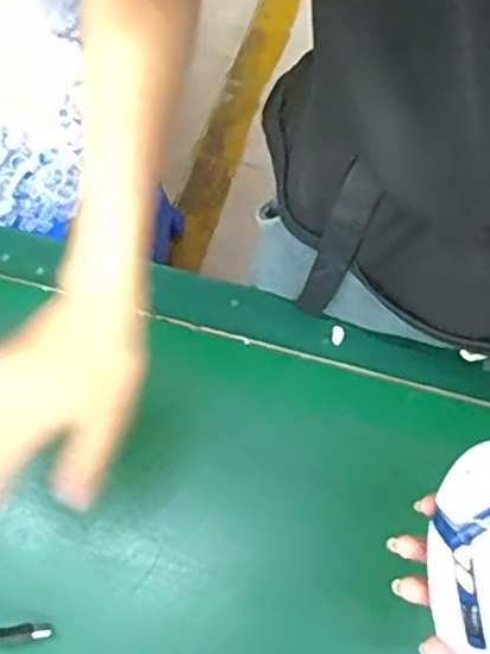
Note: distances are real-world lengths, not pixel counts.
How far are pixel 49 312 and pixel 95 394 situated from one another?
7.0cm

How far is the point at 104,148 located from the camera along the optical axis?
1.385ft

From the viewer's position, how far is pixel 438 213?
1.205ft

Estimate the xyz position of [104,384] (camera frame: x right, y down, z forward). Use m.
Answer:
(-0.089, 0.036, 0.424)

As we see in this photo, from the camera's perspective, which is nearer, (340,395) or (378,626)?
(378,626)

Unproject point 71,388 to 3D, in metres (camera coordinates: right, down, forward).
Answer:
(-0.110, 0.039, 0.427)

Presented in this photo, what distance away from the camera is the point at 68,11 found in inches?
36.98

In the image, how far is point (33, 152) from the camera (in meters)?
0.89

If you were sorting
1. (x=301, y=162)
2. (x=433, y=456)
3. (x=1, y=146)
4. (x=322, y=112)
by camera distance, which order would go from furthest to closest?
(x=1, y=146)
(x=433, y=456)
(x=301, y=162)
(x=322, y=112)

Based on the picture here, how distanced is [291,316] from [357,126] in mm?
244

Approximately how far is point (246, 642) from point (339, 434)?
0.17 meters

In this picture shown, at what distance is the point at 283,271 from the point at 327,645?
0.920 feet

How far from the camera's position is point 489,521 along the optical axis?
37.8 cm

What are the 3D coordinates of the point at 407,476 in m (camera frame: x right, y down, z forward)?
(0.128, 0.118, 0.552)

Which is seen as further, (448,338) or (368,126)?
(448,338)

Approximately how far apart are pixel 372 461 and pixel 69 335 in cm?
26.8

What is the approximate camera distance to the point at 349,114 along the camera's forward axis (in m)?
0.37

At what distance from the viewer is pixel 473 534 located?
38.1 centimetres

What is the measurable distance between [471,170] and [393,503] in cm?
31.6

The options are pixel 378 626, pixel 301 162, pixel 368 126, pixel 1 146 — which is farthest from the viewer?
pixel 1 146

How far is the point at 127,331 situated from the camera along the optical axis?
0.42 m

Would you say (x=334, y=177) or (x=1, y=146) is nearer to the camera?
(x=334, y=177)

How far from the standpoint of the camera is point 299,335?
0.59 meters
